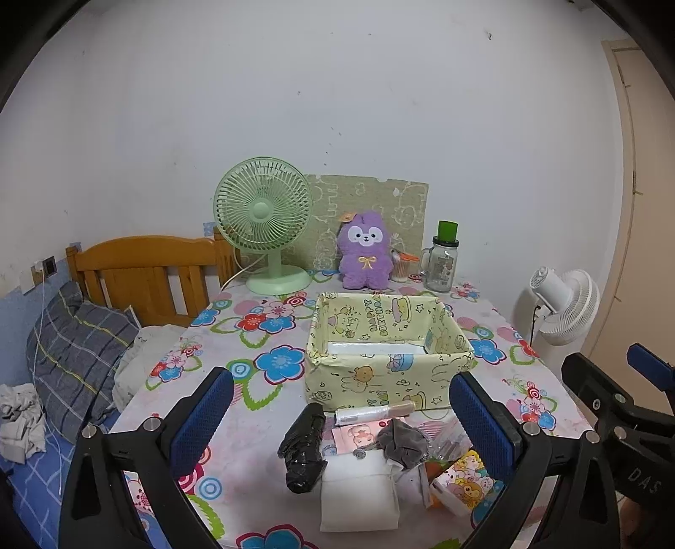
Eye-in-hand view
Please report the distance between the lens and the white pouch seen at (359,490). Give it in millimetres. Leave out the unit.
191
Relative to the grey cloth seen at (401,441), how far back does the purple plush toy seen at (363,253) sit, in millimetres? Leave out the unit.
429
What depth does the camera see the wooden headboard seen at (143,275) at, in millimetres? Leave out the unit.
750
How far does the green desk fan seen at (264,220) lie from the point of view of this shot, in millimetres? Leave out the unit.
504
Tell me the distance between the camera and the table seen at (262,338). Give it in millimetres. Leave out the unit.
454
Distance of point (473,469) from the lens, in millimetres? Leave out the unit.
180
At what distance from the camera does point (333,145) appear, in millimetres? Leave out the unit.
640
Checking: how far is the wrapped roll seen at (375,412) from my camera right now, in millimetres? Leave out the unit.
281
